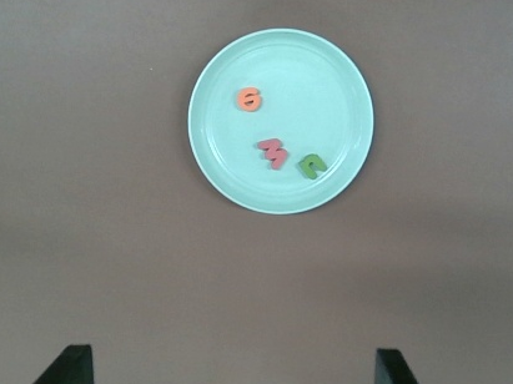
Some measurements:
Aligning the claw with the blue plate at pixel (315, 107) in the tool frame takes 6.4 cm to the right and 10.0 cm up.
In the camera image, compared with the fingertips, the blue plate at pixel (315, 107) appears higher.
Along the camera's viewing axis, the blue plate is 53.2 cm out.
